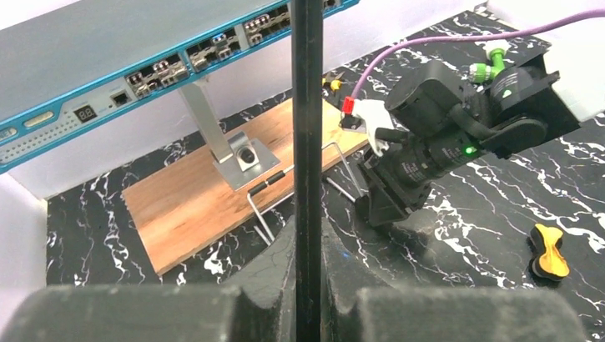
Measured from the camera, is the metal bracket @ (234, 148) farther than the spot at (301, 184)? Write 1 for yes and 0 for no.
1
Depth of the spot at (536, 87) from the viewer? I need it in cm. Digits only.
30.6
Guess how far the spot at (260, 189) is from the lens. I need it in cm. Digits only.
62.2
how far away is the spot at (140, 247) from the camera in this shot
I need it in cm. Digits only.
60.5
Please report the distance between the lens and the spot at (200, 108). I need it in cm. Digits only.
54.7
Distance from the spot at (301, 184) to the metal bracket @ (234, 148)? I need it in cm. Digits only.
56.5
